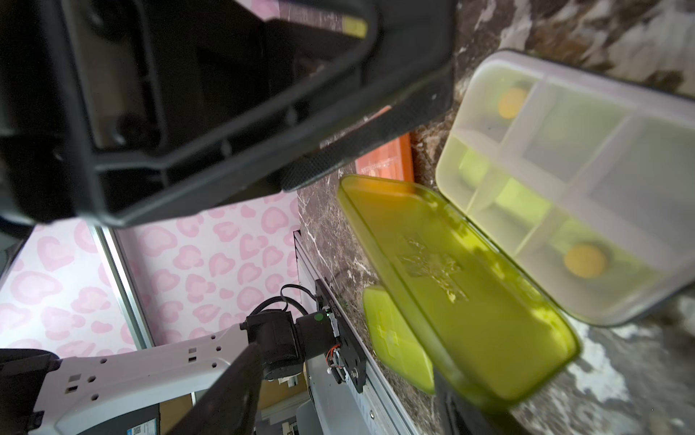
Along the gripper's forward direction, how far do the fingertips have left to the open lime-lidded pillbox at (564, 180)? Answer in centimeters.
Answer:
2.0 centimeters
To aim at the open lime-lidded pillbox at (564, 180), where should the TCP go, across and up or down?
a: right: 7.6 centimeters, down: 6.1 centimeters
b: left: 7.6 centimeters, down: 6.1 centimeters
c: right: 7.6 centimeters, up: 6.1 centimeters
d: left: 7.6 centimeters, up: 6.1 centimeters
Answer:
c
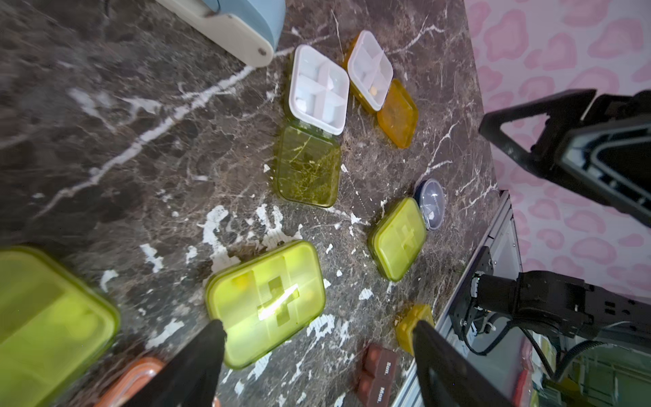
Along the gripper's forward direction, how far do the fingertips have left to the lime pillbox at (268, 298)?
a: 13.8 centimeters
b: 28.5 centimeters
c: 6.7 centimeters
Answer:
c
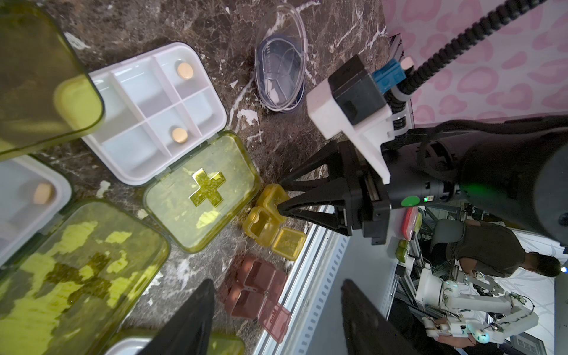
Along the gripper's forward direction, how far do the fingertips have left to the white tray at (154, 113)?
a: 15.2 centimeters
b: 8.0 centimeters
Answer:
b
